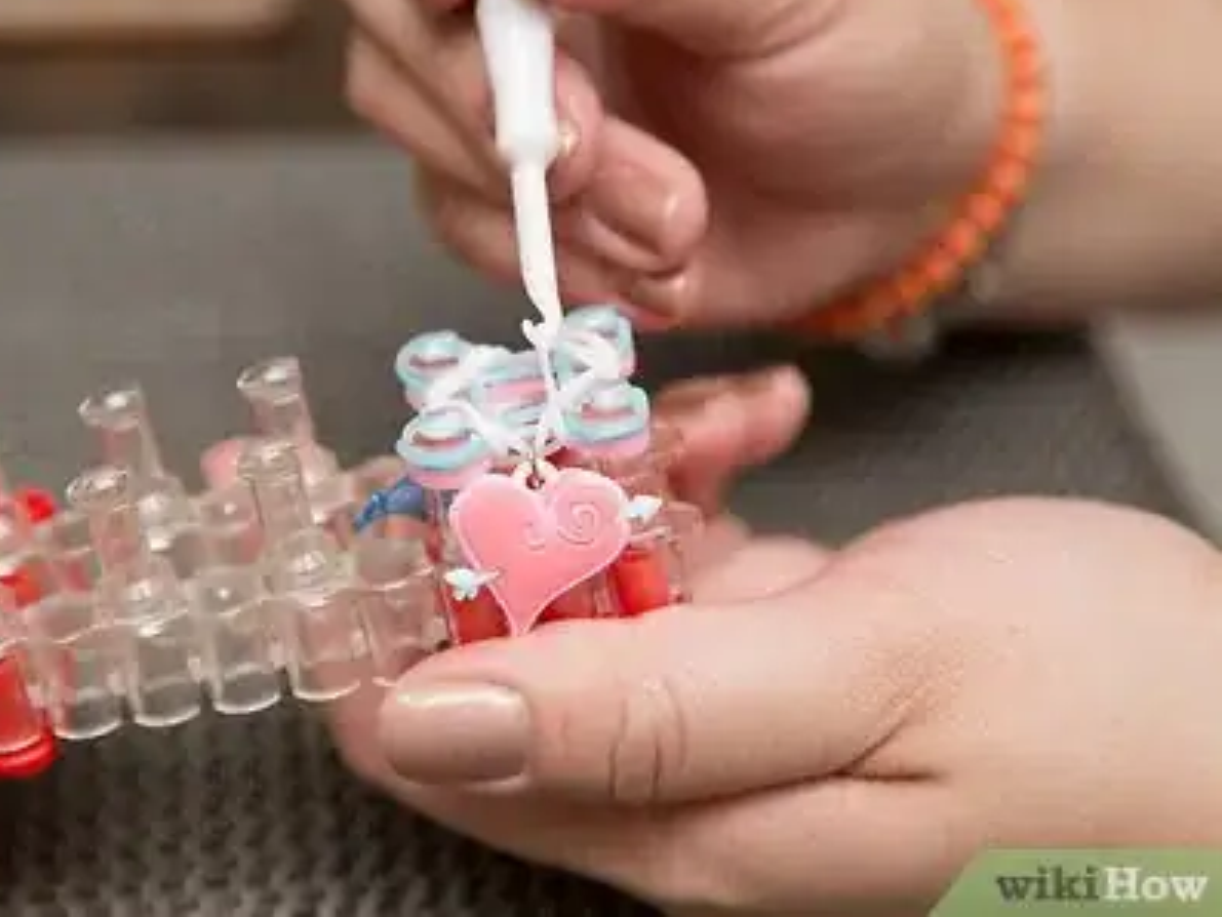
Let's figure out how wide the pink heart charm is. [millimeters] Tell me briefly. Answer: I'd estimate 22mm.
